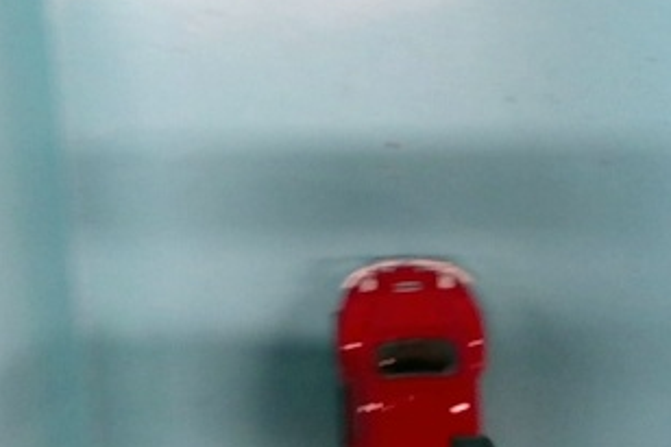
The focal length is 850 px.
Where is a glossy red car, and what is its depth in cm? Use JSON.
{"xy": [410, 332], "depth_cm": 25.1}
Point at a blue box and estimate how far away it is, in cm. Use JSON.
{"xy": [578, 20], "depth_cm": 27.2}
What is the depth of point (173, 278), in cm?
29.0
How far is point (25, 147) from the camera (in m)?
0.259
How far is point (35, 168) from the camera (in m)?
0.266
